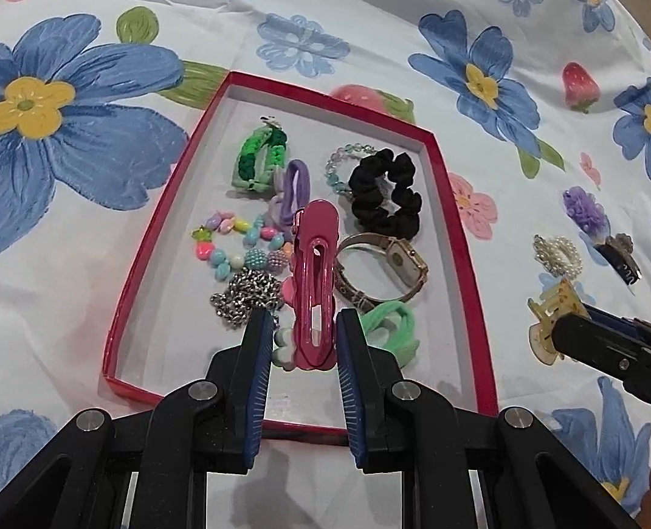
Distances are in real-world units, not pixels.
Next, the distance between pixel (x=253, y=447) and pixel (x=61, y=236). Tell me briefly. The distance is about 0.176 m.
Does pixel (x=74, y=223) or pixel (x=566, y=89) sit farther from the camera? Tell me briefly. Pixel (x=566, y=89), I'd say.
Work out whether pixel (x=268, y=215) or pixel (x=253, y=447) is the more distant one. Tell me briefly. Pixel (x=268, y=215), I'd say.
Which of these is closer to the viewer: pixel (x=61, y=236) or pixel (x=323, y=98)? Tell me briefly. Pixel (x=61, y=236) is the nearer one.
distance from pixel (x=74, y=223) to pixel (x=566, y=89)? Tell me briefly. Just about 0.800 m.
Give me the range from the camera to pixel (x=110, y=262). Tell me briefly. About 0.185 m from the camera.
How far apart are pixel (x=323, y=98) and pixel (x=268, y=215) in real space, point to point? Tell me briefly. About 0.151 m apart.
